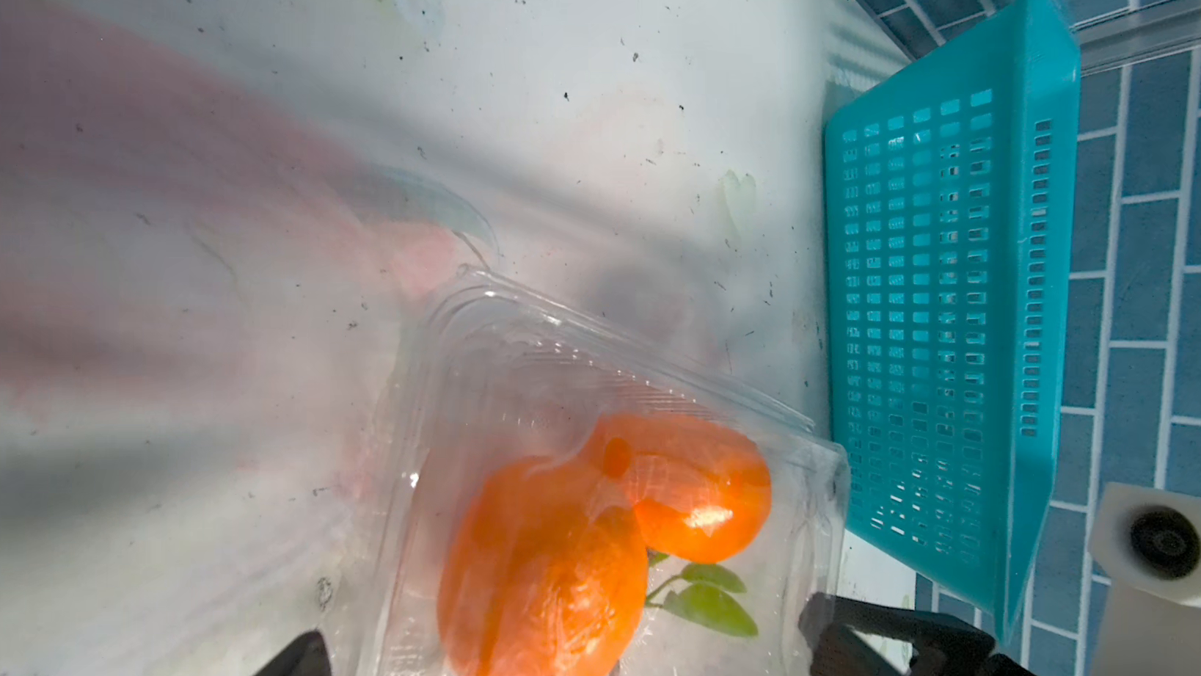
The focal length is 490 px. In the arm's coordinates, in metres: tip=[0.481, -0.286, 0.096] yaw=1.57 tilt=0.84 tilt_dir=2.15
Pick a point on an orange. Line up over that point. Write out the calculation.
Orange: at (541, 593)
Spot straight below the gripper: (403, 520)
Gap right in the image: about 0.016 m
Gap up in the image: about -0.010 m
Image right, in the arm's axes = (cos(yaw), sin(yaw)) = (cos(1.57), sin(1.57)) = (0.001, 1.000)
Image up, in the arm's axes = (-sin(yaw), cos(yaw)) = (-1.000, 0.001)
Move = gap right * image right + gap up * image up = 0.016 * (0.001, 1.000) + (-0.010) * (-1.000, 0.001) = (0.010, 0.016) m
Goal = tip + move = (0.481, -0.286) + (0.010, 0.016) = (0.491, -0.270) m
Distance to move = sqrt(0.010^2 + 0.016^2) = 0.019 m
Lined up before moving (within 0.02 m)? 0.019 < 0.02, so yes
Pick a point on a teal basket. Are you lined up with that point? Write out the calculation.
Teal basket: at (952, 150)
Spot straight below the gripper: (403, 520)
Gap right in the image: about 0.278 m
Gap up in the image: about 0.144 m
Image right, in the arm's axes = (cos(yaw), sin(yaw)) = (cos(1.57), sin(1.57)) = (0.001, 1.000)
Image up, in the arm's axes = (-sin(yaw), cos(yaw)) = (-1.000, 0.001)
Move = gap right * image right + gap up * image up = 0.278 * (0.001, 1.000) + 0.144 * (-1.000, 0.001) = (-0.144, 0.278) m
Goal = tip + move = (0.481, -0.286) + (-0.144, 0.278) = (0.337, -0.008) m
Distance to move = sqrt((-0.144)^2 + 0.278^2) = 0.313 m
Lined up (within 0.02 m)? 0.313 >= 0.02, so no
